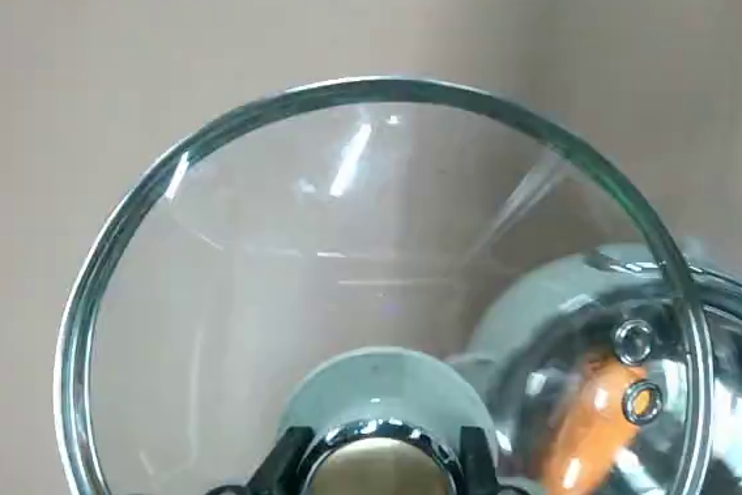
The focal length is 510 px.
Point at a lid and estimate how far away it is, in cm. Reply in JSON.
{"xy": [259, 287], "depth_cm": 41.3}
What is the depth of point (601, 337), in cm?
24.7
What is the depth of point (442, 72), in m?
0.422
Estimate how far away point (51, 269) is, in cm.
46.2
